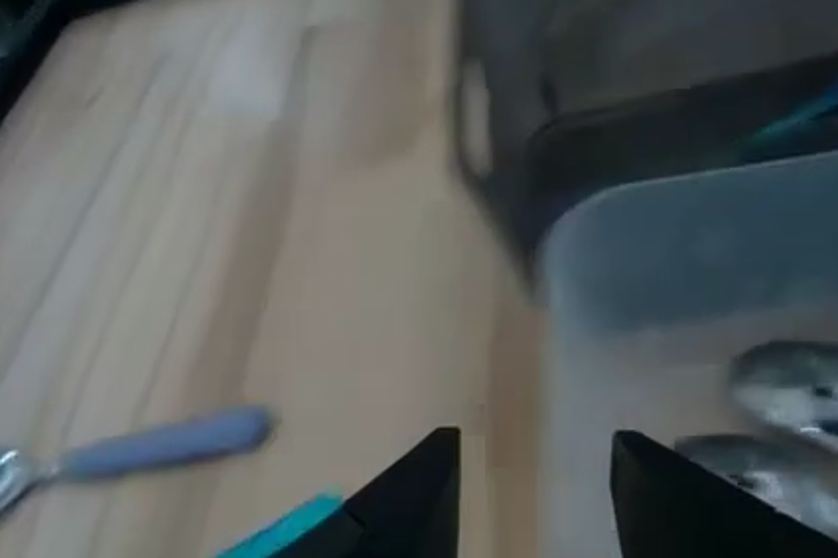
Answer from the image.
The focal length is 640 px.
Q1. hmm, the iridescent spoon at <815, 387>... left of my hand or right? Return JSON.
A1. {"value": "right"}

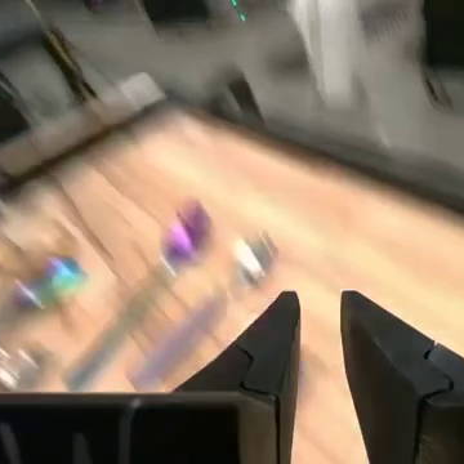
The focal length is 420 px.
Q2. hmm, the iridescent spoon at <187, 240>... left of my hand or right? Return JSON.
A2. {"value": "left"}

